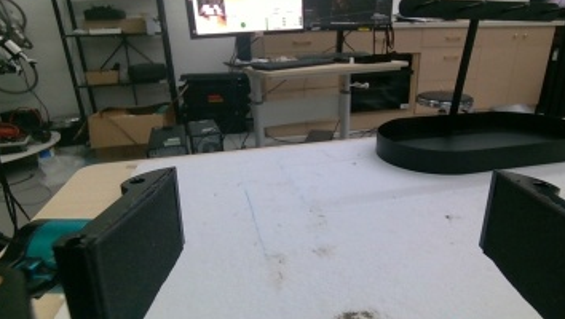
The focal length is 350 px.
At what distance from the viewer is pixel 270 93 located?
104.86 inches

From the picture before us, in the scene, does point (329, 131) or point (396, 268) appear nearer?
point (396, 268)

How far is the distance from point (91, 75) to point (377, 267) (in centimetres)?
300.3

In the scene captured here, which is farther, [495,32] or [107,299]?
[495,32]

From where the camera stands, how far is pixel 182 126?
1.821 meters

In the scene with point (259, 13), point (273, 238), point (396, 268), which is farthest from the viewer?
point (259, 13)

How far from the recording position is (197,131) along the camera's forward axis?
1.783 m

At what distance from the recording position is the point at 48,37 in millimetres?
2770

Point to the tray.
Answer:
[476, 147]

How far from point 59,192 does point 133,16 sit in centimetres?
283.0

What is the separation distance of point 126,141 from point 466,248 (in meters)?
2.486

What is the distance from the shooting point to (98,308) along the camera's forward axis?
0.203ft

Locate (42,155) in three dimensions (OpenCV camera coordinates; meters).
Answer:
(-1.621, -0.026, 2.397)

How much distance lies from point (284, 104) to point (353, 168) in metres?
1.646

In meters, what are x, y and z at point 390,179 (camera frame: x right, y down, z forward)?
(0.124, 0.023, 0.393)

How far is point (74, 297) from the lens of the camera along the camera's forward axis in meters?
0.061

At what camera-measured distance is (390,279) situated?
0.766ft

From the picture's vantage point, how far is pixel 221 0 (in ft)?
5.366
